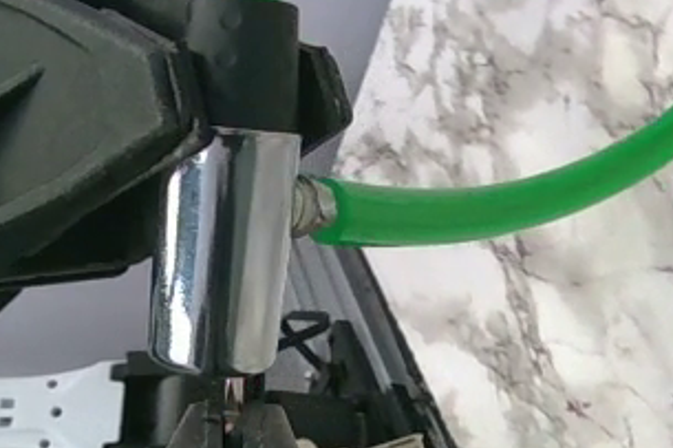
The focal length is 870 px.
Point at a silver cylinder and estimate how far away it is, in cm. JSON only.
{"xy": [226, 204], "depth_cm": 12.9}
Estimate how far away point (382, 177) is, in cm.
57.7
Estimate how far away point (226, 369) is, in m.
0.137
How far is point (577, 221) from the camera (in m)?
0.364
